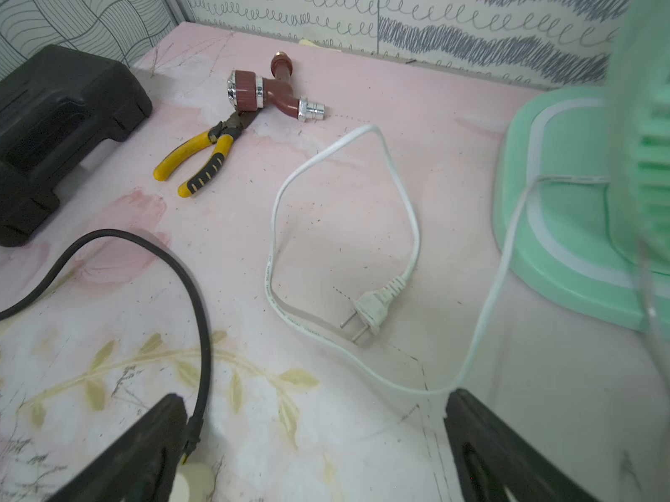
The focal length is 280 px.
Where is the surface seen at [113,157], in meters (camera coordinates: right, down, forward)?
(-0.284, -0.112, 0.336)

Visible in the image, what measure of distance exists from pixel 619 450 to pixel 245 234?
28.7 cm

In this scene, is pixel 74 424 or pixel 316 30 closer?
pixel 74 424

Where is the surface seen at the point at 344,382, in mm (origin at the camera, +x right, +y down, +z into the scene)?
(6, 86, 200)

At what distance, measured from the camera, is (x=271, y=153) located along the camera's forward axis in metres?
0.31

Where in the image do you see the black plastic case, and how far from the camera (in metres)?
(23, 144), 0.277 metres

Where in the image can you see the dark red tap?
(263, 93)

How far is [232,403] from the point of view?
0.20 metres

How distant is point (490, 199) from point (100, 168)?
1.441ft

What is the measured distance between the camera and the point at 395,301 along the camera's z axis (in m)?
0.22

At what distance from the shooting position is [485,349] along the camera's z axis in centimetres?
20.3

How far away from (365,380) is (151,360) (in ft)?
0.56

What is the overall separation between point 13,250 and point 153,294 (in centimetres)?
20.7

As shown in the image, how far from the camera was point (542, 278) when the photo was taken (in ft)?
0.66

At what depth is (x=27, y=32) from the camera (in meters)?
0.35

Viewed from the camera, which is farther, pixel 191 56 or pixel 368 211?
pixel 191 56

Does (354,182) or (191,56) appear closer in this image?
(354,182)

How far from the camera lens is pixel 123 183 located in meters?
0.31

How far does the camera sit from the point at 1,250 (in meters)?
0.29
